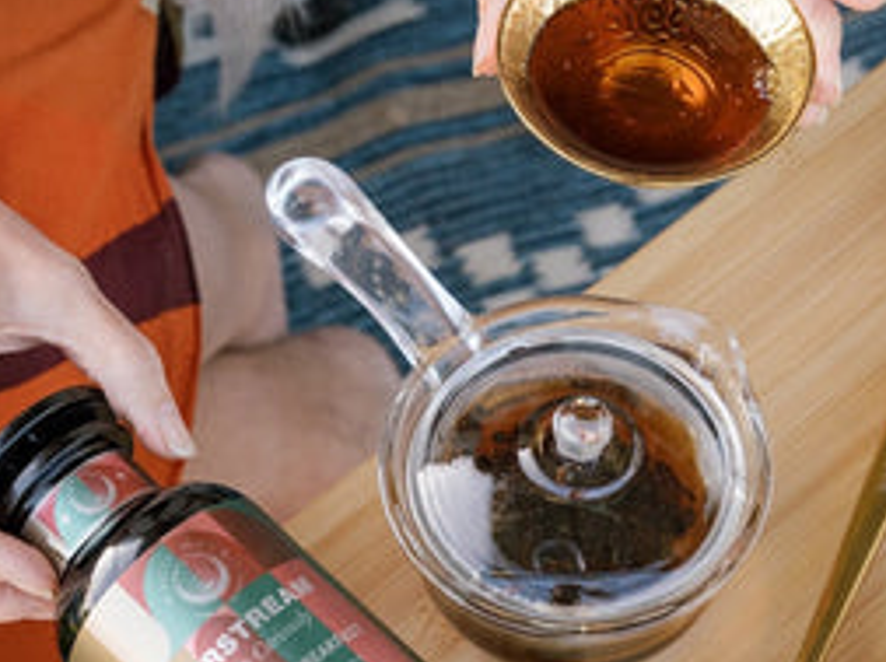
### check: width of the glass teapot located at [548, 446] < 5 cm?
no

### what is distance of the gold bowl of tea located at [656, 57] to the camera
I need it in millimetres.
880 mm

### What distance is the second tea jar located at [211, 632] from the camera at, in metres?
0.773 m

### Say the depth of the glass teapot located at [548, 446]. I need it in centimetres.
83.5 cm

